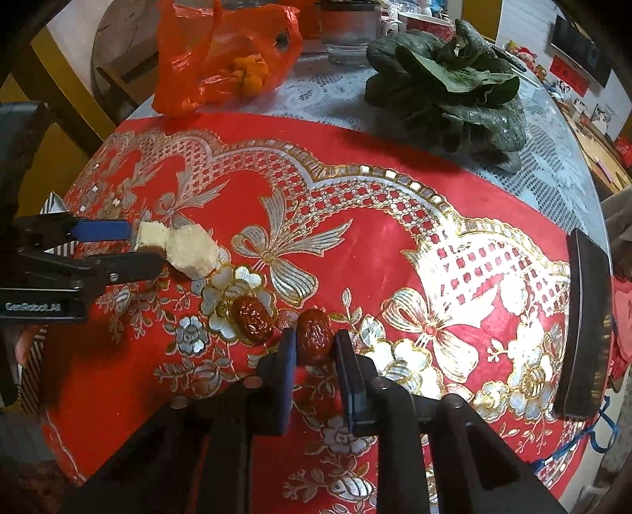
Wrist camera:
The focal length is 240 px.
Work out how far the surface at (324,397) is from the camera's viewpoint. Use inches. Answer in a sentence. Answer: In this image, the depth of the surface at (324,397) is roughly 4.6in.
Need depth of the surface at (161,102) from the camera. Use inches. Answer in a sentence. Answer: Along the camera's viewing axis, the surface at (161,102) is 8.8in out.
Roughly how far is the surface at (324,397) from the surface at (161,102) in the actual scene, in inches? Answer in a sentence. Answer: The distance separating the surface at (324,397) and the surface at (161,102) is roughly 15.1in.
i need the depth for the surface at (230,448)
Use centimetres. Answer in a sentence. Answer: The camera is separated from the surface at (230,448) by 4.9cm.
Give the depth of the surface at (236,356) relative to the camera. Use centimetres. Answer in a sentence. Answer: From where the picture was taken, the surface at (236,356) is about 13.2cm away.
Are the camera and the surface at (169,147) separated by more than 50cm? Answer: No.
